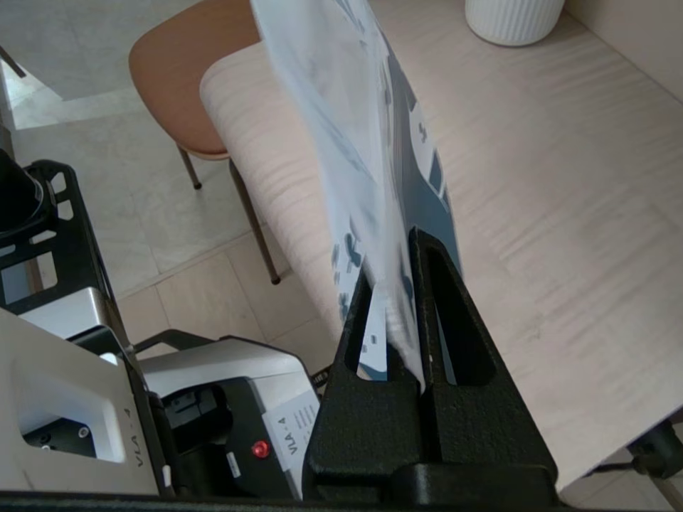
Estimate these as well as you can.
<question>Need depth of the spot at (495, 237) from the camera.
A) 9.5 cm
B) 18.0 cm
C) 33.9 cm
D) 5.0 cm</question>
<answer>C) 33.9 cm</answer>
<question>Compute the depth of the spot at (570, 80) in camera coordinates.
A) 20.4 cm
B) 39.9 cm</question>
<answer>B) 39.9 cm</answer>
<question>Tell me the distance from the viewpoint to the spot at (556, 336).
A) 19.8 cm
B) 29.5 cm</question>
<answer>B) 29.5 cm</answer>
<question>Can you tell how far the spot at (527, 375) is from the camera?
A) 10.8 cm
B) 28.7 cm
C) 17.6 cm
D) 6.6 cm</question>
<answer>B) 28.7 cm</answer>
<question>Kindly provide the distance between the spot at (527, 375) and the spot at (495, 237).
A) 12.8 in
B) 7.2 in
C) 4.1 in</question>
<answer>C) 4.1 in</answer>
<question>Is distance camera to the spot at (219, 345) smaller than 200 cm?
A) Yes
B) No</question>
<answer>A) Yes</answer>
